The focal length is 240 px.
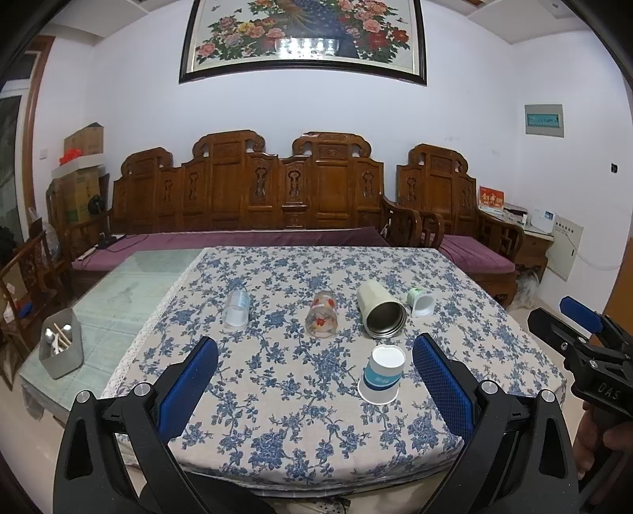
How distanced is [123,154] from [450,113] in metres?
2.64

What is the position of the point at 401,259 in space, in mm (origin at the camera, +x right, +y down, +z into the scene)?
(326, -35, 887)

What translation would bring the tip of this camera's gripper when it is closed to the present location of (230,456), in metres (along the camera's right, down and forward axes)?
(-0.119, 0.226, 0.117)

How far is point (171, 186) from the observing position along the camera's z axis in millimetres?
1465

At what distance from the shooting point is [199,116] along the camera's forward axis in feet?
4.40

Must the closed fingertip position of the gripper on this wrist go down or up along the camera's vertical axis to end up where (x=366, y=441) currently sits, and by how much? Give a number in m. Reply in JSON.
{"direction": "down", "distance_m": 0.216}

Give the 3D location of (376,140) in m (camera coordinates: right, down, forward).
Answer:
(0.421, -0.887, 1.487)

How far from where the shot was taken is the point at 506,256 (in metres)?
1.25

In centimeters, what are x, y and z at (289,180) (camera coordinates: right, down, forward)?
(-17.5, -57.6, 151.9)

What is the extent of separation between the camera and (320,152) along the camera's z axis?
148.3 centimetres

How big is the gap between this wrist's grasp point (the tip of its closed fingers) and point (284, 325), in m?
0.41

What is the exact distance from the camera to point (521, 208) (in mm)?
1553

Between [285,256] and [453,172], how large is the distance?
1.50m

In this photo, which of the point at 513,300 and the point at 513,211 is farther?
the point at 513,211

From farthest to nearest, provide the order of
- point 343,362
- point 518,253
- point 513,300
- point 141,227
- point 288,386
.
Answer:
point 141,227
point 513,300
point 518,253
point 343,362
point 288,386

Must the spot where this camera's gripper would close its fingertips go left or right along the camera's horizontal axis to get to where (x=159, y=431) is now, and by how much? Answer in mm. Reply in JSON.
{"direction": "left", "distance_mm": 49}

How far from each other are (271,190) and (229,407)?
4.645 ft

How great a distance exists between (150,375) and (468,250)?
1572 mm

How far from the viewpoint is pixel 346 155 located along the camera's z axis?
1.50 meters

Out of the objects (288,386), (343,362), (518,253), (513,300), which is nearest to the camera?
(288,386)

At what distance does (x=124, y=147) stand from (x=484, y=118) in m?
3.01

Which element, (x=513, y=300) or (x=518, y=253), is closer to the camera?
(x=518, y=253)

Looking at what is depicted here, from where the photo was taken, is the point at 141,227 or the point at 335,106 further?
the point at 141,227

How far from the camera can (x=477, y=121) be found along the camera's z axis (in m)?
1.40

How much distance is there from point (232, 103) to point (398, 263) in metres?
1.51

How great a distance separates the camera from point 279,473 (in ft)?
0.78

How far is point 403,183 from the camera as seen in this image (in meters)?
1.56
